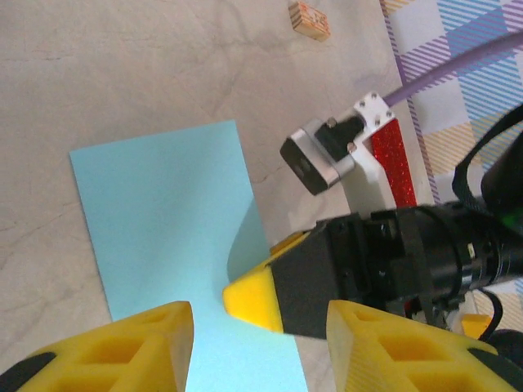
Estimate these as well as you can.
> does the gripper's pointing line pass within 0.91 in of the paper near column 172, row 211
A: Yes
B: No
B
> How far does the TCP still need to travel forward to reach the level of the paper near column 172, row 211?
A: 12.8 in
B: 7.2 in
C: 4.0 in
C
